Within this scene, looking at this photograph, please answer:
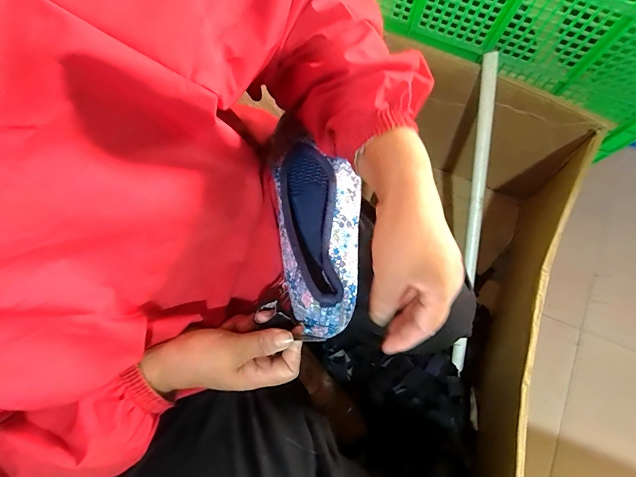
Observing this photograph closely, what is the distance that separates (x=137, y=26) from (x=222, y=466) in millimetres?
382

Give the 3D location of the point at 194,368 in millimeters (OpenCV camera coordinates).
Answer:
(-105, 111, 311)

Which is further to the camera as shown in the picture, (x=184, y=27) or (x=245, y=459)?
(x=245, y=459)

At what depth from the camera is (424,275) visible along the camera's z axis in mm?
271

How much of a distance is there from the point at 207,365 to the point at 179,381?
0.03 meters

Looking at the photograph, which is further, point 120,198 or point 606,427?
point 606,427

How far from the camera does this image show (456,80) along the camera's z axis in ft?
2.34

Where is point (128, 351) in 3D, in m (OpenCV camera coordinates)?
(-0.154, 0.092, 0.295)

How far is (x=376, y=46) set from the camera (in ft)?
1.01

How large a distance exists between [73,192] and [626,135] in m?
0.91

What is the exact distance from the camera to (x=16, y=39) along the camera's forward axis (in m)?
0.17

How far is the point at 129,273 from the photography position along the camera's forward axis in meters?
0.29

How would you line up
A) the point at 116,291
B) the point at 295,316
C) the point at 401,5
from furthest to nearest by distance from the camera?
1. the point at 401,5
2. the point at 295,316
3. the point at 116,291

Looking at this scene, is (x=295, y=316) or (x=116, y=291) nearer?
(x=116, y=291)

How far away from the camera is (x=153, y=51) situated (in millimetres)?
202

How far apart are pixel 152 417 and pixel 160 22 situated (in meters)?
0.31

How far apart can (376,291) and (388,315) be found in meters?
0.03

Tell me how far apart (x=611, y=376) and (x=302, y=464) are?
774 millimetres

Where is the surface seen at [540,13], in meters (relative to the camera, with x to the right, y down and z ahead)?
(0.347, -0.351, 0.567)

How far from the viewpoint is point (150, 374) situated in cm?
31.4

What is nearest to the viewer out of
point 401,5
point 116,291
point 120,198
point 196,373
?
point 120,198

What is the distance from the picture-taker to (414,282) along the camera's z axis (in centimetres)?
28.0

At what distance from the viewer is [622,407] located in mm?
772
